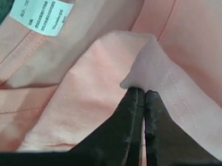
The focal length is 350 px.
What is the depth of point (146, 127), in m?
0.10
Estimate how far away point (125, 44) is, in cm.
21.0
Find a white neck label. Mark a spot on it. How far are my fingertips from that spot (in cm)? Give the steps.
Where the fingertips would meet: at (145, 98), depth ≈ 14.9 cm
White neck label: at (41, 12), depth ≈ 20.0 cm
Forward = object depth - fingertip depth = 20.0 - 14.9 = 5.1 cm
Right of the fingertips ≈ -6.0 cm
Down from the fingertips ≈ -4.3 cm
Total distance = √(forward² + right² + down²) = √(5.1² + (-6.0)² + (-4.3)²) = 9.0 cm
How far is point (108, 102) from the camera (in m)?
0.23
